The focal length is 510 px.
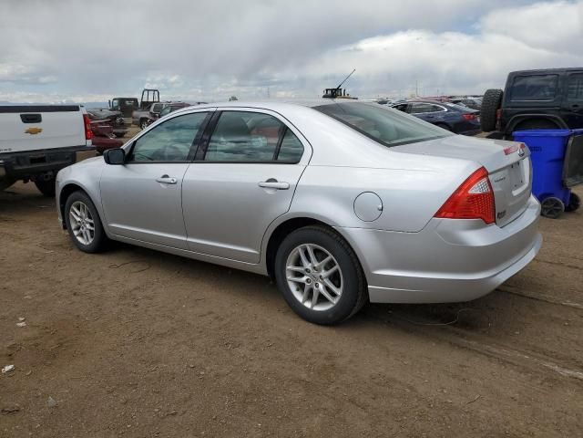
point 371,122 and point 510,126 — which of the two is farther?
point 510,126

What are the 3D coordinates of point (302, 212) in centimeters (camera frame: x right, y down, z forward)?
(8, -5, 341)

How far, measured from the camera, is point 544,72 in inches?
373

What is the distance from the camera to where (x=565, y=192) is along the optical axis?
670 cm

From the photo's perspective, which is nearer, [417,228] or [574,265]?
[417,228]

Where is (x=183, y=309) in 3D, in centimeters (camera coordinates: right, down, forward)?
(-84, 70, 396)

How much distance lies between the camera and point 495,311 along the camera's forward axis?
12.4 feet

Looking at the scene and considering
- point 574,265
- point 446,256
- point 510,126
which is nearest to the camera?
point 446,256

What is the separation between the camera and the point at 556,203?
6645mm

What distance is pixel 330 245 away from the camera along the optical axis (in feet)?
10.9

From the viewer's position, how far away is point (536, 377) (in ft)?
9.50

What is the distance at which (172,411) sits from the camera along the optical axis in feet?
8.79

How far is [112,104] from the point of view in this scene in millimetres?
39969

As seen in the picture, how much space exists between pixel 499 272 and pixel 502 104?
7604mm

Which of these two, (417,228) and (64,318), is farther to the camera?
(64,318)

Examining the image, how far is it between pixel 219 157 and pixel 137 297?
1.35 m

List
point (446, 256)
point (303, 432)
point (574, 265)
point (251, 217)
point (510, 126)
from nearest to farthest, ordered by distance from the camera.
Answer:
point (303, 432)
point (446, 256)
point (251, 217)
point (574, 265)
point (510, 126)

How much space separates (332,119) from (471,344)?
5.80 ft

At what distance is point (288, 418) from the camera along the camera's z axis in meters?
2.61

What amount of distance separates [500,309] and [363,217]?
1441 millimetres

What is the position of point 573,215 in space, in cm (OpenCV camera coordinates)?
(376, -4, 681)

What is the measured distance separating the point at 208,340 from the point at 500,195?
211 centimetres

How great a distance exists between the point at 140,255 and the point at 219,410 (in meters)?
2.95
